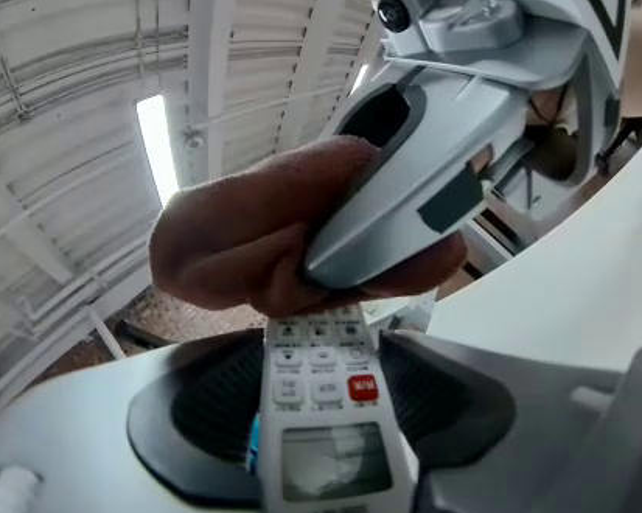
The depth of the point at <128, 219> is 7.1 ft.
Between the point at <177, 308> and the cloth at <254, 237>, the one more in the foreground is the cloth at <254, 237>.
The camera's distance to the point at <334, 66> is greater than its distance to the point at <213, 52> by 5.7 ft.
